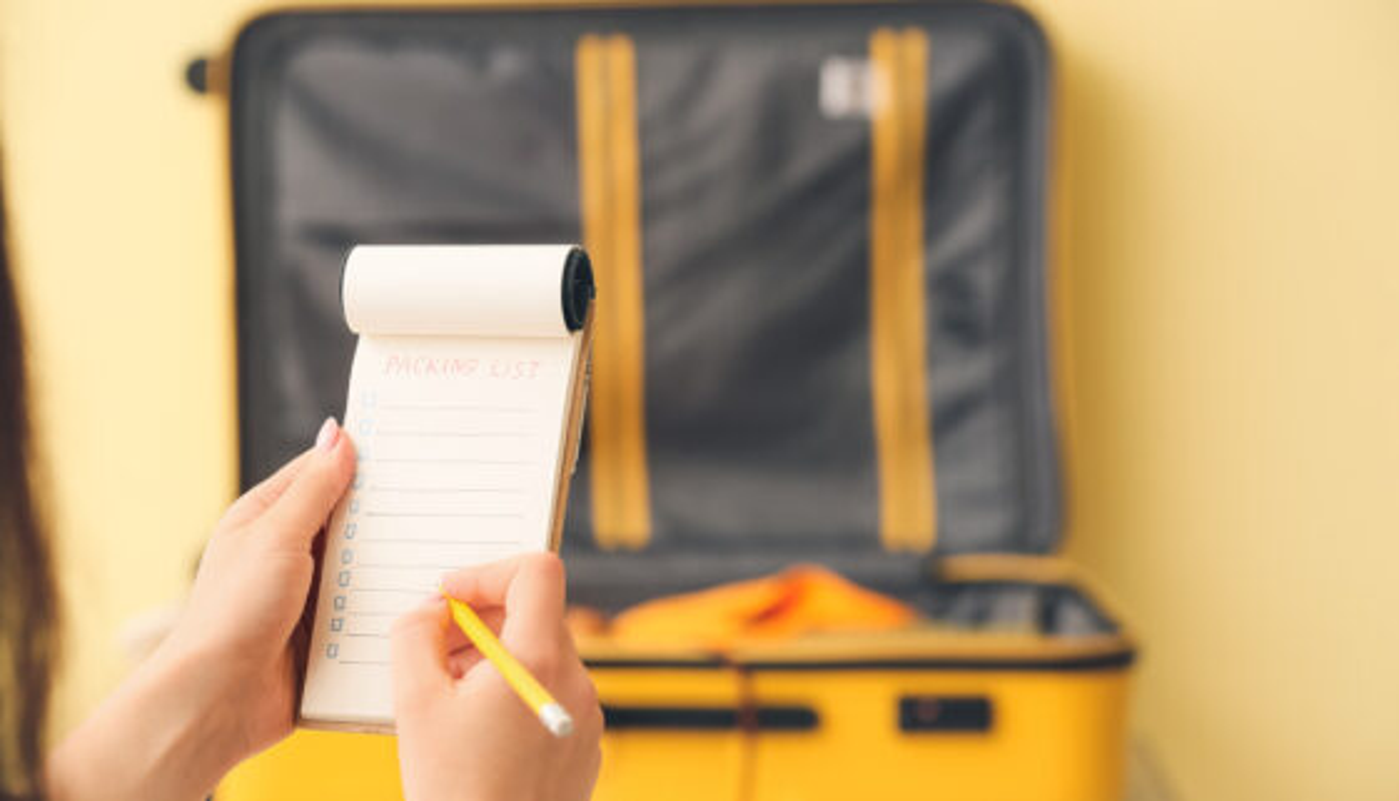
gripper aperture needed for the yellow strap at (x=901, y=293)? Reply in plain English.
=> 3.2 cm or so.
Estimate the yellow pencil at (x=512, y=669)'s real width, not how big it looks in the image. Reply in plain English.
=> Just about 0.7 cm.
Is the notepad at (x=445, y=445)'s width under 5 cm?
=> no
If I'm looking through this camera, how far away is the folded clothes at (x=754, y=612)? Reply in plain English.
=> Estimated at 86.5 cm.
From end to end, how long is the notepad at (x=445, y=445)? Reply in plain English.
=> Around 19.3 cm long.
